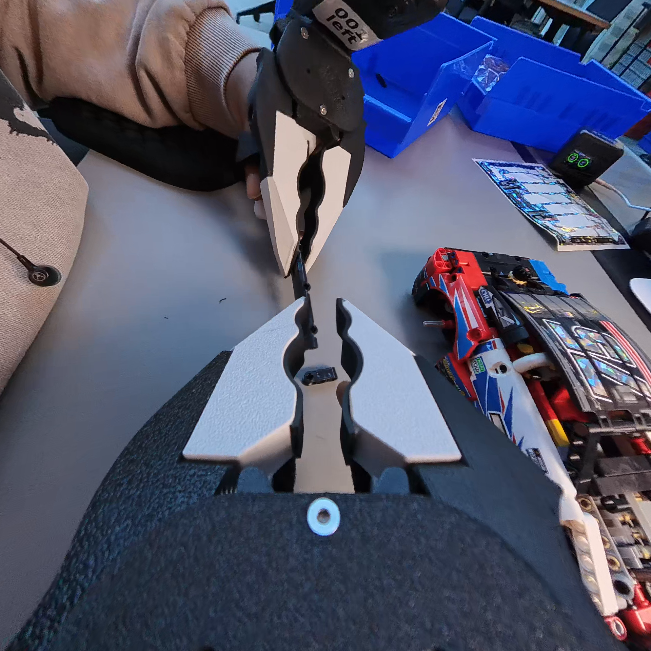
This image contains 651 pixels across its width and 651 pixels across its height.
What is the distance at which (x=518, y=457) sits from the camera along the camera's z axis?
0.063m

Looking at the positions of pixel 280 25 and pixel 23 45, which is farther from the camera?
pixel 23 45

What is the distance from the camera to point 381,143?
354 mm

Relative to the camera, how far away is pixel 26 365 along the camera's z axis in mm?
152

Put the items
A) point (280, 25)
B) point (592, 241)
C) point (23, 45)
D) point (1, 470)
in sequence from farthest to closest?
point (592, 241), point (23, 45), point (280, 25), point (1, 470)

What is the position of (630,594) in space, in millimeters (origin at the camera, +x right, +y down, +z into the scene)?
(138, 121, 123)

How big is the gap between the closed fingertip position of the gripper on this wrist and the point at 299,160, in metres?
0.104

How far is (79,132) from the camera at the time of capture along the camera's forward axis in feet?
0.792

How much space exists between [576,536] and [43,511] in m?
0.251

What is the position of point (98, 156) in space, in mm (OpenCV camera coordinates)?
(-206, -152, 247)

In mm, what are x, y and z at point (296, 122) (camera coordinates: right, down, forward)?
(-20, -140, 188)

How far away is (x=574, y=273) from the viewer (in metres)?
0.323

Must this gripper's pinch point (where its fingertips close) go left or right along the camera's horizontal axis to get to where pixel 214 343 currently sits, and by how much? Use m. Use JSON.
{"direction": "left", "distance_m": 0.074}

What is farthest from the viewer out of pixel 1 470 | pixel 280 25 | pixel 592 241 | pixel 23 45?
pixel 592 241

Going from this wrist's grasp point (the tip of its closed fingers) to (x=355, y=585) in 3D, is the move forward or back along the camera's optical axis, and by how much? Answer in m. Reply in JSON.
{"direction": "back", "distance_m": 0.111}

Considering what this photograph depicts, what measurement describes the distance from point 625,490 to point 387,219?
26.6 cm

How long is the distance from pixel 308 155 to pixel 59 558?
251 mm

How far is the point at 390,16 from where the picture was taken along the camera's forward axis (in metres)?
0.151

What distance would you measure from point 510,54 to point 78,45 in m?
0.718

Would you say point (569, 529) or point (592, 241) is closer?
point (569, 529)

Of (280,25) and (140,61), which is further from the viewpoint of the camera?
(140,61)

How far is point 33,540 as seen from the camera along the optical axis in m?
0.118

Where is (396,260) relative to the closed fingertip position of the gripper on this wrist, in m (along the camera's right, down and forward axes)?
(0.069, -0.048, 0.112)

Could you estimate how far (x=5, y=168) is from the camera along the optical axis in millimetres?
158

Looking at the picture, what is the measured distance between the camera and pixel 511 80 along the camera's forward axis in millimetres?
418

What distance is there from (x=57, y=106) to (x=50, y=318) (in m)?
0.211

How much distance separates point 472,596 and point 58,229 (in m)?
0.258
